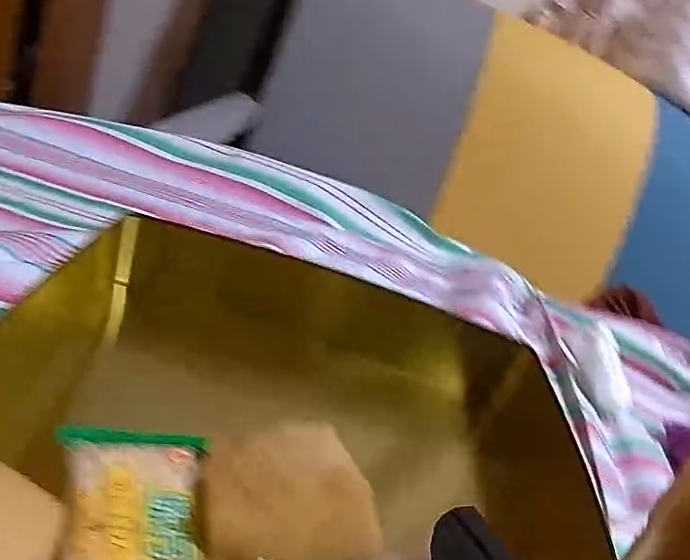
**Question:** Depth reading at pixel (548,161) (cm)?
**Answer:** 102.1

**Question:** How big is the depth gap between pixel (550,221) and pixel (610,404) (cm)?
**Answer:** 60.1

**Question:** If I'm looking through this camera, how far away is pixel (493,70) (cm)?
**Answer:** 100.5

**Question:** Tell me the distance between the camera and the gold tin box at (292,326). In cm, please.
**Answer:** 35.2

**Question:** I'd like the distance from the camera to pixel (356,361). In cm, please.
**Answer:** 35.8

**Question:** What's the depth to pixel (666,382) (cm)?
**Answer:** 55.3

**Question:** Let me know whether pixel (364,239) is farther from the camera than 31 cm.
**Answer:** Yes.

